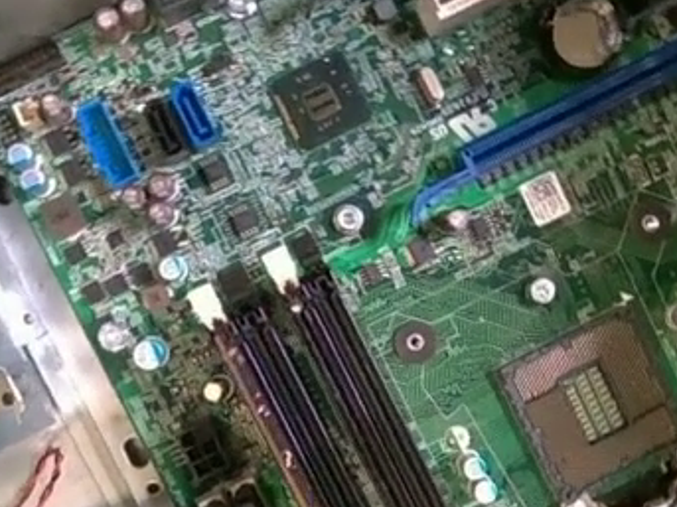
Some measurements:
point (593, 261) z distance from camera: 8.9 inches
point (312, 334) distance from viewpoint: 8.3 inches
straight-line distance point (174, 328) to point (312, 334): 1.5 inches
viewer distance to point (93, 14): 8.5 inches
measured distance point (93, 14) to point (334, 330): 4.3 inches
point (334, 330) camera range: 8.3 inches
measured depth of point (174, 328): 8.4 inches
